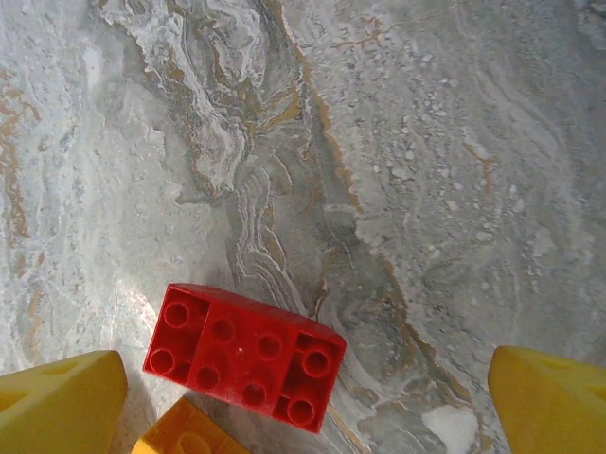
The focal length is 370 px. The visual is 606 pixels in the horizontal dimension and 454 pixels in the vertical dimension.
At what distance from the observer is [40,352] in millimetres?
149

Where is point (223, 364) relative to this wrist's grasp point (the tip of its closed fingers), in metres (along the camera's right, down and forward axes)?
(-0.028, 0.010, 0.029)

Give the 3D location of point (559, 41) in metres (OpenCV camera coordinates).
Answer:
(0.095, -0.070, 0.137)

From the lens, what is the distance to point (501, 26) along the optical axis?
13.9 cm

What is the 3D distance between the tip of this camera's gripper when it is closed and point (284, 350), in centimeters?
3.0

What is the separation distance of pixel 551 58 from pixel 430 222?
76mm

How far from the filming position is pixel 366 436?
0.449 ft

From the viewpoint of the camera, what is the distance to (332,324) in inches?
5.50

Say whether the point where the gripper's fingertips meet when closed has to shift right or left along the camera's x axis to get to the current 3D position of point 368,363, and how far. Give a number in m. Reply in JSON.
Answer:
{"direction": "right", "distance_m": 0.023}

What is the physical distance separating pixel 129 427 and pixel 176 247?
0.074m

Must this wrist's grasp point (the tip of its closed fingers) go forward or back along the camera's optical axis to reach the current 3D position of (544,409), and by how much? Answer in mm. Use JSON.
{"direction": "back", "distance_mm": 20}

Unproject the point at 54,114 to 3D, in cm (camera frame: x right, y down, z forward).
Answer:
(-10.4, -4.7, 15.3)

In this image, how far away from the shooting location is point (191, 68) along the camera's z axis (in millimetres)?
148

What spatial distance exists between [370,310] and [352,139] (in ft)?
0.214

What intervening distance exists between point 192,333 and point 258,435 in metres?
0.049

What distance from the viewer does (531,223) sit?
135mm

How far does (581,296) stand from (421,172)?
0.239 feet

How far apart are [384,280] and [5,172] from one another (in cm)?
16.2

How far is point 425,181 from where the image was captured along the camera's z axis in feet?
0.455

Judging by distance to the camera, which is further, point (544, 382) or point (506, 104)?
point (506, 104)

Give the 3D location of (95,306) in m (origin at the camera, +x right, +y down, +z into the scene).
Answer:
(-0.084, 0.032, 0.148)

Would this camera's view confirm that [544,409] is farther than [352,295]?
No

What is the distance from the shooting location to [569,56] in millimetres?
136

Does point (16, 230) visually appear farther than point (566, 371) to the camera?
Yes

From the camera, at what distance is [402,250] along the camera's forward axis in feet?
0.454
